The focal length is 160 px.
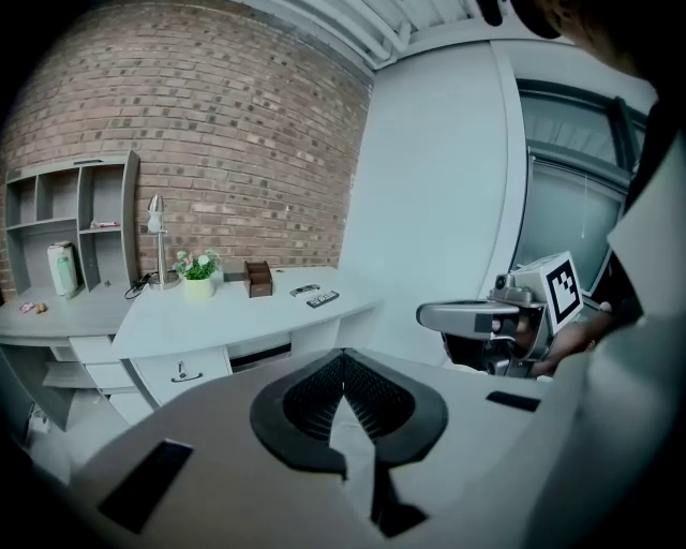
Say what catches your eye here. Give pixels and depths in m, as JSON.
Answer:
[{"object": "black remote", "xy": [323, 299], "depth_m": 0.724}]

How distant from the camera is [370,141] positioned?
1095mm

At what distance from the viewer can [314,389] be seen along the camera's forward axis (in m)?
0.067

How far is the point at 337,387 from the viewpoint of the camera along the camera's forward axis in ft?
0.285

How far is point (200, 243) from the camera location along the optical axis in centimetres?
70.3

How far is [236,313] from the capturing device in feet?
1.671

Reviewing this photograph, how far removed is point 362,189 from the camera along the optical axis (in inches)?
46.87

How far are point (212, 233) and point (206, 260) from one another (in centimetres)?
36.5

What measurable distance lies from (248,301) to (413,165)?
1199 millimetres

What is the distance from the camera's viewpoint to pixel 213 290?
1.912 feet

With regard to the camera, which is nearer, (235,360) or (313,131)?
(313,131)

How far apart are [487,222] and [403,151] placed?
709 mm

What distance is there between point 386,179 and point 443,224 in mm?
520

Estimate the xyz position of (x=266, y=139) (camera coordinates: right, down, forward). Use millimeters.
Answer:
(-426, -754, 728)

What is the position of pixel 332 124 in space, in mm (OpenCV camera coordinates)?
(-58, -1065, 938)

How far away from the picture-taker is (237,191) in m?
0.744

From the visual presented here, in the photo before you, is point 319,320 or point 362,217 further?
point 362,217

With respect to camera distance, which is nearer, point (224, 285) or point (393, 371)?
point (393, 371)
